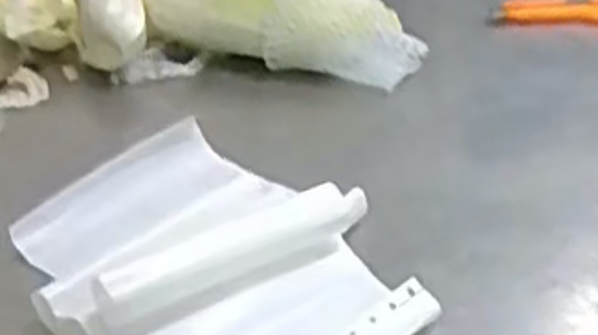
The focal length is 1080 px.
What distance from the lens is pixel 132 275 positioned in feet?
2.599

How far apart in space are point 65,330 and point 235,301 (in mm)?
130

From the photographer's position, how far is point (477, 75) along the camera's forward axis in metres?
1.101

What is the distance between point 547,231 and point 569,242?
28 millimetres

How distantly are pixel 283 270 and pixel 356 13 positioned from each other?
0.343 m

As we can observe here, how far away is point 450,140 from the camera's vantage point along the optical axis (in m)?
1.053

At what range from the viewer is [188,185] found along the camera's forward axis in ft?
3.184

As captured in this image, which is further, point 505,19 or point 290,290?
point 505,19

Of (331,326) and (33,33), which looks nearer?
(331,326)

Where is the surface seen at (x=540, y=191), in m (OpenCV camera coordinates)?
(0.216, 0.021, 0.968)

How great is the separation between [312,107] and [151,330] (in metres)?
0.402

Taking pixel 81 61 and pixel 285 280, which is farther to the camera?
pixel 81 61

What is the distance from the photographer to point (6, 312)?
0.857 m

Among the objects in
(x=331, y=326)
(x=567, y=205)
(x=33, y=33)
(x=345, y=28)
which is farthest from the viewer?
(x=33, y=33)

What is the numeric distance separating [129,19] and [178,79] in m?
0.086

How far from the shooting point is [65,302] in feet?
2.576

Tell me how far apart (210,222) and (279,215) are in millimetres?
55

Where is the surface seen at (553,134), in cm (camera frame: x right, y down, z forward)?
(23.9, -3.1, 101.7)

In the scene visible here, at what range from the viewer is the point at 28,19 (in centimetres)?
124.5

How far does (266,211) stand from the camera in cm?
85.2

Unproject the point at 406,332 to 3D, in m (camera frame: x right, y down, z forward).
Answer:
(0.079, 0.121, 0.791)

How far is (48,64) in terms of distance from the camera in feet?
4.076

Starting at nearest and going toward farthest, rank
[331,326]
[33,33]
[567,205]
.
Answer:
[331,326] < [567,205] < [33,33]
